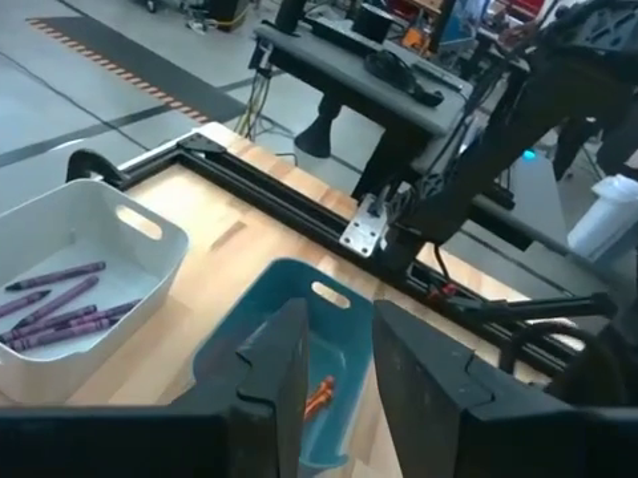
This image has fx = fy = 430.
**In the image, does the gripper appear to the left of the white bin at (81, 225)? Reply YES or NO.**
NO

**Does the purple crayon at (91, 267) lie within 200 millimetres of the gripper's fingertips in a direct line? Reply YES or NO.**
NO

